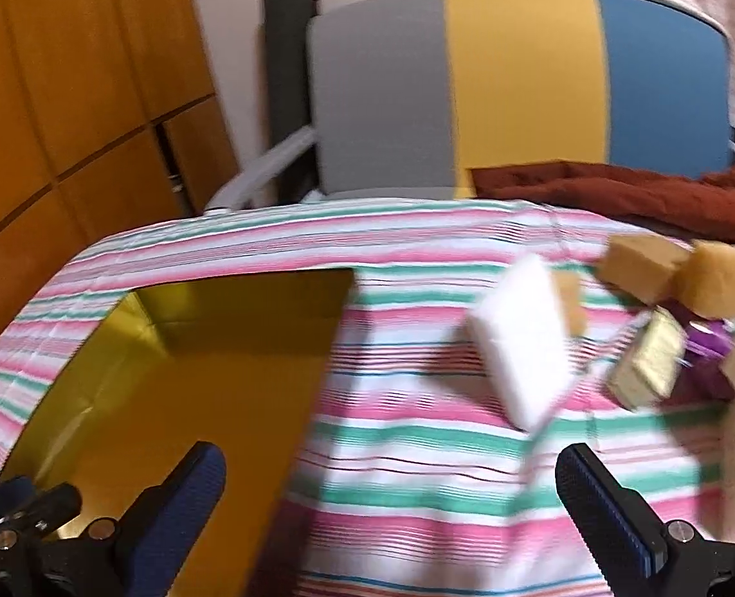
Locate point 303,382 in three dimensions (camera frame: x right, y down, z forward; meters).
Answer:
(-0.048, 0.063, 0.292)

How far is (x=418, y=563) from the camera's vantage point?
17.1 cm

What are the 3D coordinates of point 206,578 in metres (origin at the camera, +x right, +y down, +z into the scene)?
(-0.100, 0.164, 0.179)

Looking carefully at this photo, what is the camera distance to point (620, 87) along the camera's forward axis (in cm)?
69.3

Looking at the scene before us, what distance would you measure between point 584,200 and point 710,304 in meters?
0.238

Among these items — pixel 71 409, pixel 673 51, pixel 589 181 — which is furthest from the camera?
pixel 673 51

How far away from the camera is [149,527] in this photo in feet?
0.218

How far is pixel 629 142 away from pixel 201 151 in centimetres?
131.2

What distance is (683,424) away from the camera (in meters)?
0.191

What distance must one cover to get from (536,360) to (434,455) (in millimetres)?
83

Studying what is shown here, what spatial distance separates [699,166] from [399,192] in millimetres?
807

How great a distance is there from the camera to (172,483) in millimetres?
83

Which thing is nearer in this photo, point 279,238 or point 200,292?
point 200,292

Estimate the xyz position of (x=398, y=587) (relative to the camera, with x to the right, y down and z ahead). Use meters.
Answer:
(0.014, 0.146, 0.161)

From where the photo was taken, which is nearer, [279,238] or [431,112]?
[279,238]

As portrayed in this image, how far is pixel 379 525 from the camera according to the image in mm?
192

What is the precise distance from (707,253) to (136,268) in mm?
682

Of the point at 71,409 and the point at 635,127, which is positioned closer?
the point at 71,409

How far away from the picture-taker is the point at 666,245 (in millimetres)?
261

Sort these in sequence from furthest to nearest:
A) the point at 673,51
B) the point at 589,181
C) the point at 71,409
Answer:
the point at 673,51 → the point at 589,181 → the point at 71,409

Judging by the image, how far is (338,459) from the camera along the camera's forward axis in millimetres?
233

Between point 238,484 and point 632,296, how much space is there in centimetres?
34.7

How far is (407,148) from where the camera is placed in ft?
3.148
